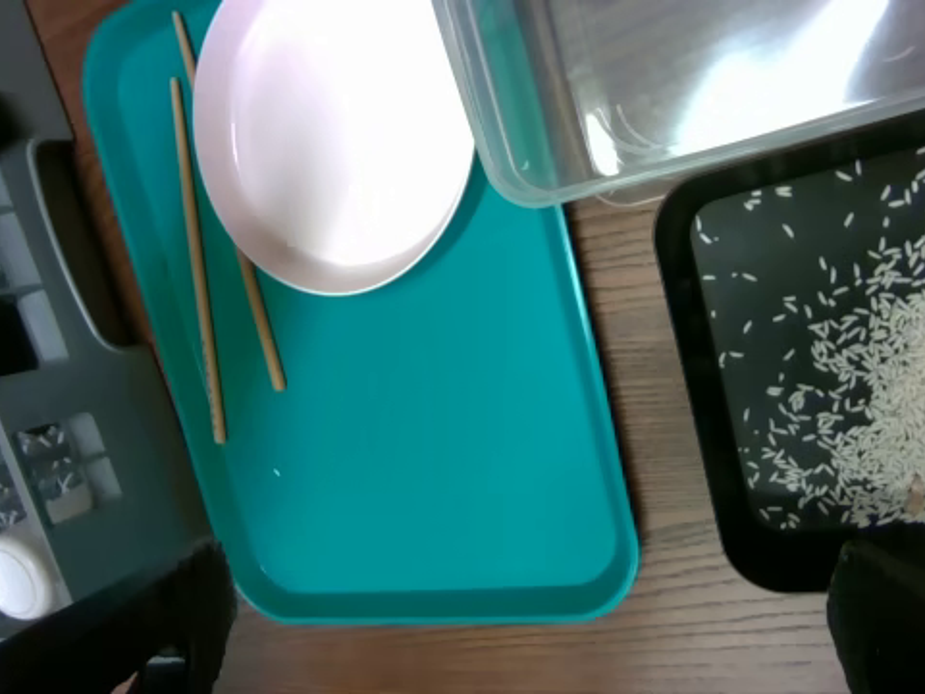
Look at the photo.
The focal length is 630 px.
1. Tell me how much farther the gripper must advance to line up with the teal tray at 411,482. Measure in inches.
9.5
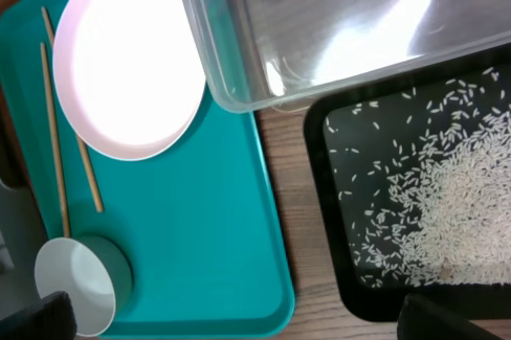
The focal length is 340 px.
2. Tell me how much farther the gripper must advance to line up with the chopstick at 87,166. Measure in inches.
11.8
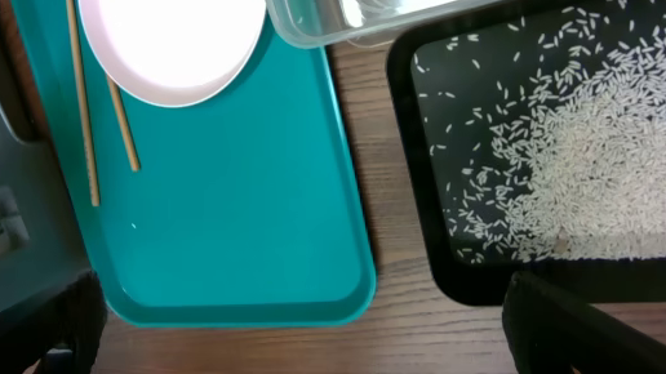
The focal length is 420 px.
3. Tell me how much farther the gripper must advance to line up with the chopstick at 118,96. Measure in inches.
12.1
